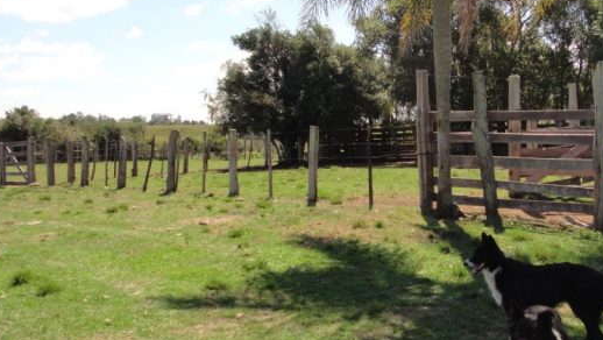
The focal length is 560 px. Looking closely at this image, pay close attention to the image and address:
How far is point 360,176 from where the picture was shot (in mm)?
22392

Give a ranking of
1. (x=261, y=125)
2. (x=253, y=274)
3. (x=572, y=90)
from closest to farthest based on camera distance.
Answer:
(x=253, y=274) < (x=572, y=90) < (x=261, y=125)

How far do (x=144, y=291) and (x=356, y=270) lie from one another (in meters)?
2.89

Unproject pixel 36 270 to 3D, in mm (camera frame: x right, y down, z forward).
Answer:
(-4104, 1555, 8795)

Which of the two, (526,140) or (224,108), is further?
(224,108)

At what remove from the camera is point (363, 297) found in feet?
22.4

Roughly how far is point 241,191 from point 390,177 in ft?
18.8

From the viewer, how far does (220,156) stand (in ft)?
186

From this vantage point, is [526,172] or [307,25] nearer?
[307,25]

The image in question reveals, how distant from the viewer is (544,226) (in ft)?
34.0

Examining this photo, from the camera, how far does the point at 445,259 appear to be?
8334mm

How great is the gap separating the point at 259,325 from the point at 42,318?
8.36ft

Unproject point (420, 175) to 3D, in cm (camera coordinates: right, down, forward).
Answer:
(259, 11, 1224)

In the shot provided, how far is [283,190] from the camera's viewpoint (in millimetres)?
18543

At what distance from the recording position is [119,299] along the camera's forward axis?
7.13m

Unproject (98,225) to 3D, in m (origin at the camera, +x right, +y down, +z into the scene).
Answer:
(-4.66, 1.26, 12.96)

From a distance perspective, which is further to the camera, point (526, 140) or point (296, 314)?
point (526, 140)

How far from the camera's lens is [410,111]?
37580 mm

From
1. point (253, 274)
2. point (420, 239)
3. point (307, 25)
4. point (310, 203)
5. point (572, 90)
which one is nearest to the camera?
point (253, 274)

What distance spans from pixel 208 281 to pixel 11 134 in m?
60.6

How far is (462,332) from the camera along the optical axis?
555cm

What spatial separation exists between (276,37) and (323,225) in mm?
24942

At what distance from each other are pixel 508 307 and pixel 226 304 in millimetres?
3251
